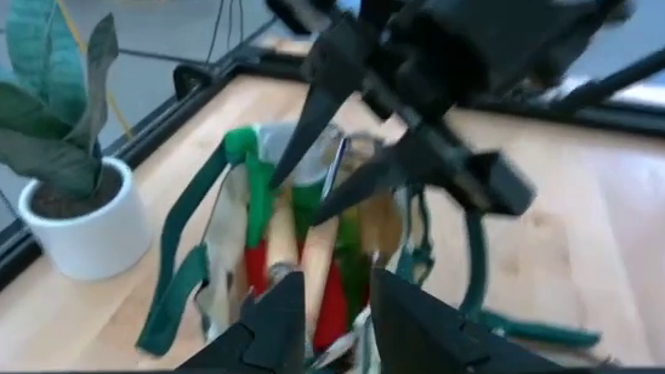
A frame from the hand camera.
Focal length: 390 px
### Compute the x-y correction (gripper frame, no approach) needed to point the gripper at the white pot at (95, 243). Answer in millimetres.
The in-plane displacement from the gripper axis to the white pot at (95, 243) amounts to 182 mm left and 80 mm down.

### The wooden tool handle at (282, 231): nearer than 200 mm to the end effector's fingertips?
Yes

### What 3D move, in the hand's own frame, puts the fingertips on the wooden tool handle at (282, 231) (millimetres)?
The gripper should go 19 mm left, 29 mm down and 110 mm forward.

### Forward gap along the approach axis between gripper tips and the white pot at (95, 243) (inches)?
8 in more.

